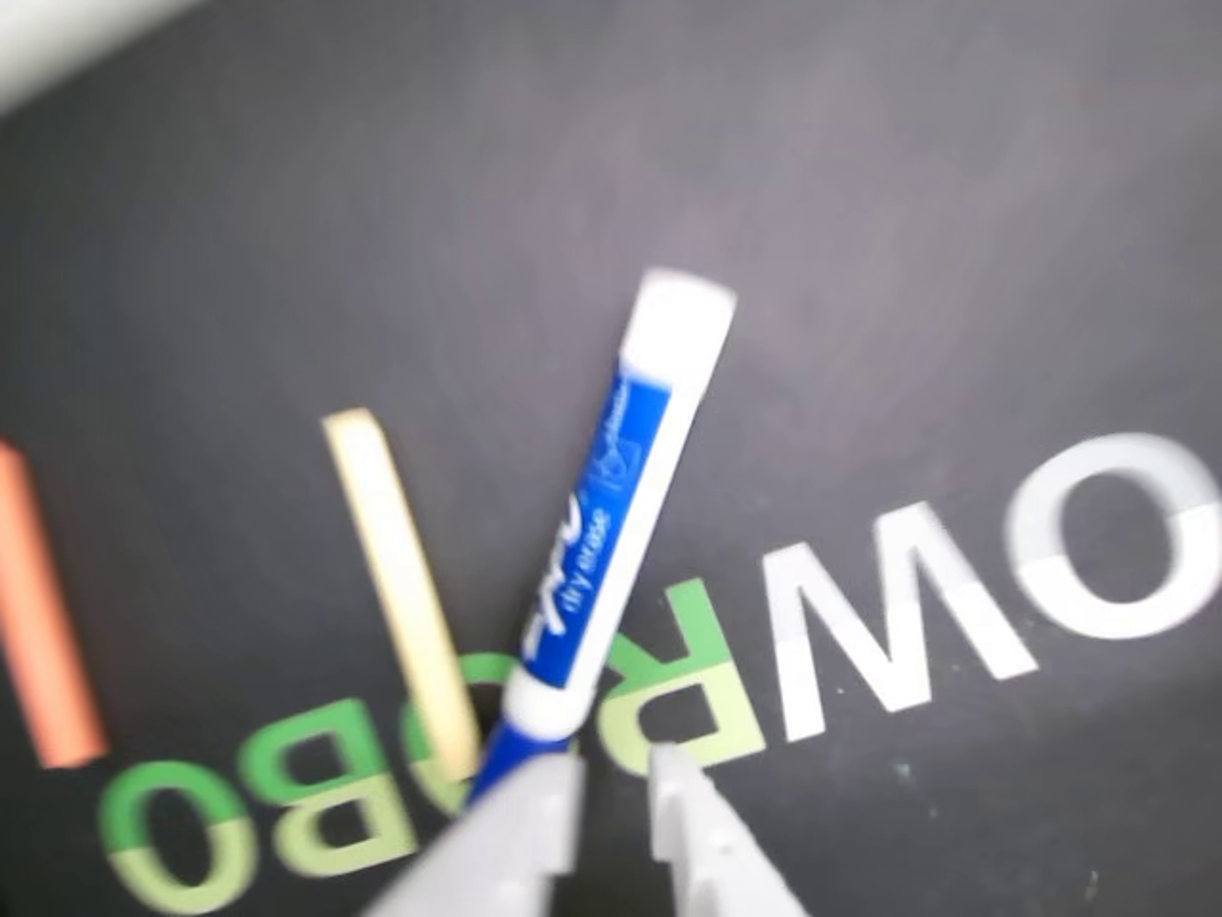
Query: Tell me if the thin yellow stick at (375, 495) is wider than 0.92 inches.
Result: no
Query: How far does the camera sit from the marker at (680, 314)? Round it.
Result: 12 centimetres
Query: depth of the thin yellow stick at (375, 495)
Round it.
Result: 14 centimetres
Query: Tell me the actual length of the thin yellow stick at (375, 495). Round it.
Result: 8 centimetres
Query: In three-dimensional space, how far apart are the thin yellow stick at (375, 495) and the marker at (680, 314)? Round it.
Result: 7 centimetres
